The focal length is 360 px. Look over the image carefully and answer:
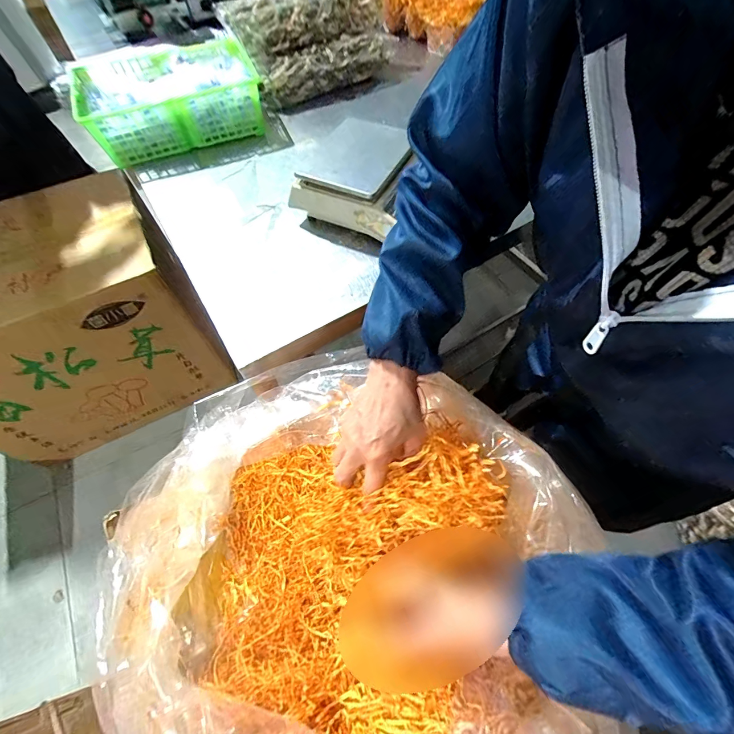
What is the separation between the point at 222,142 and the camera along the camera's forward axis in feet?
2.439

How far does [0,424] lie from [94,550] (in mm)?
430

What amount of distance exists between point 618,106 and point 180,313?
0.982 meters

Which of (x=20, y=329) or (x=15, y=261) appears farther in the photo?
(x=15, y=261)

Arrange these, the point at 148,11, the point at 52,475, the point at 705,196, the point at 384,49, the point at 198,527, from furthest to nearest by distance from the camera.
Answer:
the point at 52,475
the point at 148,11
the point at 384,49
the point at 198,527
the point at 705,196

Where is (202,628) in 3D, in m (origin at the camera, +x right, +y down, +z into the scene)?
(-0.218, 0.346, 0.473)

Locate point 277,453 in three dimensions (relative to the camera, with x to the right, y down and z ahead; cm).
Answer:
(-13.0, 12.6, 52.2)

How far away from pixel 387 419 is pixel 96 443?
47.65 inches

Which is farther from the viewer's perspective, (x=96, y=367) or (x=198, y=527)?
(x=96, y=367)

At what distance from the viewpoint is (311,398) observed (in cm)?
50.8

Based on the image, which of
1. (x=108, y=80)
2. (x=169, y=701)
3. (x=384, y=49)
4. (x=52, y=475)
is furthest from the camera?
(x=52, y=475)

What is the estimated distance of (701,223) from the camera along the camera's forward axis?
175 millimetres

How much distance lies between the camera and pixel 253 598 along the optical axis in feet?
1.580

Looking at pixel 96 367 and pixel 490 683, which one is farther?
pixel 96 367

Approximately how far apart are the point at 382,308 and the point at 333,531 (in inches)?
9.51

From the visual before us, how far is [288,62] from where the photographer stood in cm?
77.0

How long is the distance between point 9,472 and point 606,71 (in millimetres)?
1530

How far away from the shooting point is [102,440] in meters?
1.134

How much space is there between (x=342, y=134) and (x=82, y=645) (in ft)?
4.420

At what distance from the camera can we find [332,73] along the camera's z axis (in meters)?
0.804

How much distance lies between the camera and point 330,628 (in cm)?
42.9

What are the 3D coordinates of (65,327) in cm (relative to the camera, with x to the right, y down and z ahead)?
(-67.5, -8.9, 80.1)

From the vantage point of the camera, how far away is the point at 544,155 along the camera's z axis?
230 millimetres
